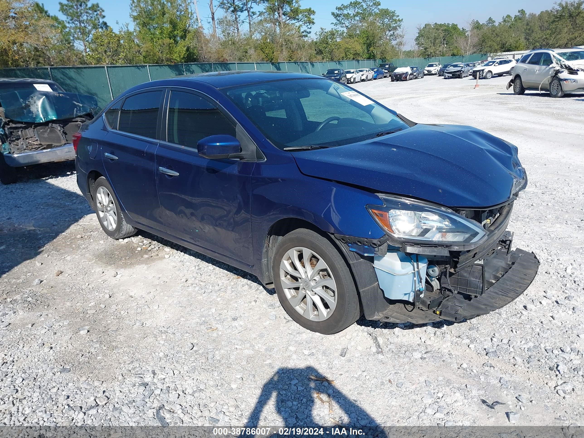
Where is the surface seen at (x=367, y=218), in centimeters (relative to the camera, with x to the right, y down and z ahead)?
(47, 0, 289)

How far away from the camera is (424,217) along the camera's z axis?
2.84 meters

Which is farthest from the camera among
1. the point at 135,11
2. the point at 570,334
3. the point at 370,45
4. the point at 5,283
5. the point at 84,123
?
the point at 370,45

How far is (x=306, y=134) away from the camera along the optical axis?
376 centimetres

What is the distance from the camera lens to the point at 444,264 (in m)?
3.02

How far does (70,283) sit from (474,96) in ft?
72.4

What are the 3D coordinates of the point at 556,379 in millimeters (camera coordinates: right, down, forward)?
(1611, 979, 2846)

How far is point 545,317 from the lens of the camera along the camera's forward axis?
11.4 feet

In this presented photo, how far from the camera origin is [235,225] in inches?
149

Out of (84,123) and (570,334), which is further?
(84,123)

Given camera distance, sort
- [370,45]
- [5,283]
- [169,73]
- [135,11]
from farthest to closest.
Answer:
[370,45]
[135,11]
[169,73]
[5,283]

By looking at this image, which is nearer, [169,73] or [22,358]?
[22,358]

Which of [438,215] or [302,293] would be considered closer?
[438,215]

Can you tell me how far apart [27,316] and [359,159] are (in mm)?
3153

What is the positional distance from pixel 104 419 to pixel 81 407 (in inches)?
8.6

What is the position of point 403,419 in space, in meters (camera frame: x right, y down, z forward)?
(0.63, 1.13, 2.65)

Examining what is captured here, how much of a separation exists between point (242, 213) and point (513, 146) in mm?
2433

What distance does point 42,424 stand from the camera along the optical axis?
278cm

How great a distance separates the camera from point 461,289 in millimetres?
3146

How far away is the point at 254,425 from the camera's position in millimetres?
2684

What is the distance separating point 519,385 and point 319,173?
5.92 feet

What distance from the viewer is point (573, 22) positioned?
207ft

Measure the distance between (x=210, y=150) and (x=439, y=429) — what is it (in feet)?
7.74
